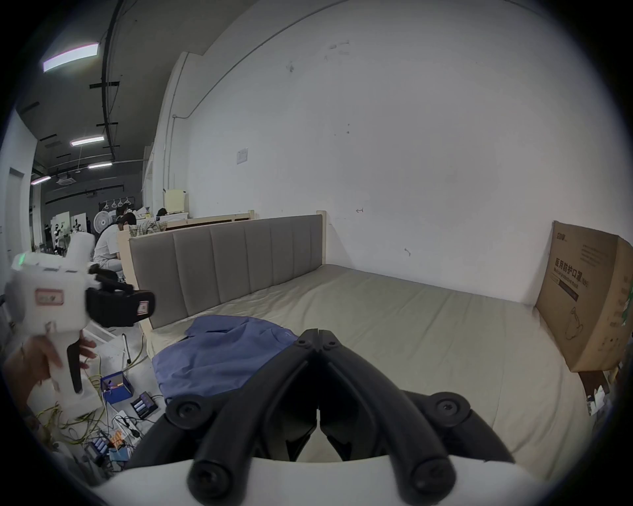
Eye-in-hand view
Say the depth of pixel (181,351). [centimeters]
43.1 cm.

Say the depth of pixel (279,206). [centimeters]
159.6 cm.

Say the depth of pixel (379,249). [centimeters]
114.8 cm.

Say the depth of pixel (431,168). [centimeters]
84.9 cm.

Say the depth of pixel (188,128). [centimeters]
282.1 cm.

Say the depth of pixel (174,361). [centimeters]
38.6 cm.

